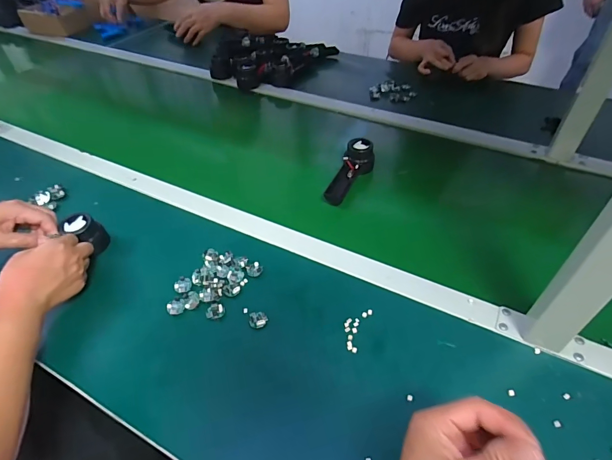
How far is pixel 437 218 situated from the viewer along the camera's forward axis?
1.291 metres

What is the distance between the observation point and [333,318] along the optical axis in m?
0.495

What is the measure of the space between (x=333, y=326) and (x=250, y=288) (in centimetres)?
12.9

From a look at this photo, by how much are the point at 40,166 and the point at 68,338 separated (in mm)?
426

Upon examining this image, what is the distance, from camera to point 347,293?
522 mm

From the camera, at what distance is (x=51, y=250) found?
1.579 ft

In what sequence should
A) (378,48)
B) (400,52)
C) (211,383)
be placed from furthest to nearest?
(378,48)
(400,52)
(211,383)

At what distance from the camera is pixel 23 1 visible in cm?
124.9

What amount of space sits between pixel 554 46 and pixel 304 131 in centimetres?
111.7

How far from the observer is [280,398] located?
0.429 metres

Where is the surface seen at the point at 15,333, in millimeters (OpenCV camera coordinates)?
(-330, 118, 424)

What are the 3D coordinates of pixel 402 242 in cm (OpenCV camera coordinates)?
(38.4, 4.9, 148.6)

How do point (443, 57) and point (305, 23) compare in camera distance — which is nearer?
point (443, 57)

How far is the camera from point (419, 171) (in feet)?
4.215

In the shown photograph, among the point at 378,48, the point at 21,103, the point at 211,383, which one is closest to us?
the point at 211,383

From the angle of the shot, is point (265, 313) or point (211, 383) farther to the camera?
point (265, 313)

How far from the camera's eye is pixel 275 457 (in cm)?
38.8

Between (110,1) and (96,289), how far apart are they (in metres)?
1.115

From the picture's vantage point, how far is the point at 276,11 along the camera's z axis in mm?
1242

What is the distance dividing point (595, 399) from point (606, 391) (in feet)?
0.068

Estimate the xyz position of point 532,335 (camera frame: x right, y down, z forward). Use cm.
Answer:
(28.0, 13.0, 46.1)

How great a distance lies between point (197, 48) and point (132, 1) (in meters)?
0.368

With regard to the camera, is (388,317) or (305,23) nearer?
(388,317)
